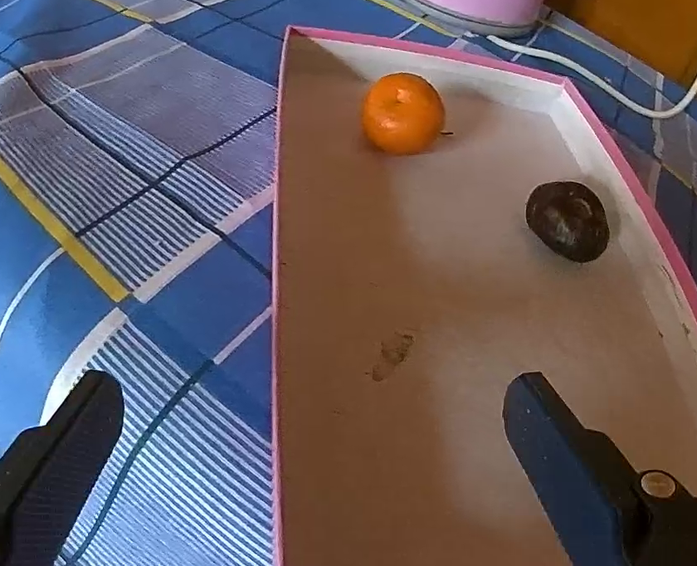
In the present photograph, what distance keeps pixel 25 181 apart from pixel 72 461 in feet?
0.516

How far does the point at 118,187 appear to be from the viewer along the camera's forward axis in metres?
0.195

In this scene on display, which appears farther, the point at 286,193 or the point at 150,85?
the point at 150,85

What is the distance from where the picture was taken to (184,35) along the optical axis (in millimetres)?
287

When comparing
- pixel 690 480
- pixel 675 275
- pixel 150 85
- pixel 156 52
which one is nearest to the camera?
pixel 690 480

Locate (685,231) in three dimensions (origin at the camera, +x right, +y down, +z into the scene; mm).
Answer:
(216, -26, 273)

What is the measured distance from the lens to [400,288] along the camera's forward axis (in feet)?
0.633

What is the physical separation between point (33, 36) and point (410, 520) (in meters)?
0.336

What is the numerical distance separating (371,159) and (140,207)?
0.352ft

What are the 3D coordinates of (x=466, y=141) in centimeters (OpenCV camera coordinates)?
(6.4, -7.5, 26.2)

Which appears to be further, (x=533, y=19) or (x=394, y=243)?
(x=533, y=19)

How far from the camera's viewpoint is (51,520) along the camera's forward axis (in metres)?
0.069

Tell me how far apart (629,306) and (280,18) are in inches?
11.26

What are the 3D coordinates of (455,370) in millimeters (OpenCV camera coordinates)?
(38, 31, 176)

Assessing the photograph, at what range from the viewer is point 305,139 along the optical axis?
0.233 meters

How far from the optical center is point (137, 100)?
235 mm

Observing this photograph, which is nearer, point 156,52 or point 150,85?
point 150,85

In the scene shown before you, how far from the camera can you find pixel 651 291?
8.48 inches

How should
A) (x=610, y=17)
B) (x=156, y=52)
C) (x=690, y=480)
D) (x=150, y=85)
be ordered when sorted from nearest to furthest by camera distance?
(x=690, y=480) → (x=150, y=85) → (x=156, y=52) → (x=610, y=17)

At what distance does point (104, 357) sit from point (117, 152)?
0.102 m

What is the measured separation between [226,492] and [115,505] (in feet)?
0.122

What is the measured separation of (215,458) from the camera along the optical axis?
0.145 meters

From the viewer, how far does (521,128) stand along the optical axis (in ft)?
0.930
